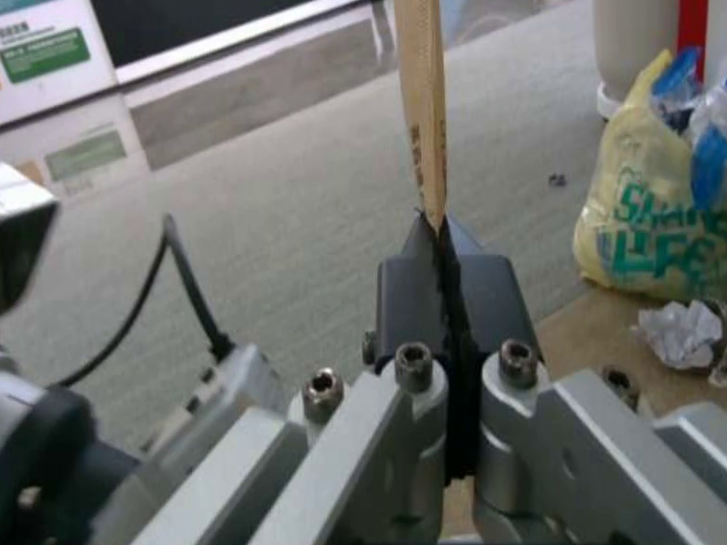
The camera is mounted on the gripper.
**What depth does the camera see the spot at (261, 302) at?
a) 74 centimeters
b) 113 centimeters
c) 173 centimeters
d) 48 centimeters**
b)

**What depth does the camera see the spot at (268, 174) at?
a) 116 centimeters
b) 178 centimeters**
b)

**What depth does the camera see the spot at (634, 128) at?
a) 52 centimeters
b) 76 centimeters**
b)

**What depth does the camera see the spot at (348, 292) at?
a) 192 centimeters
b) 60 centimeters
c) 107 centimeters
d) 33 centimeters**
c)

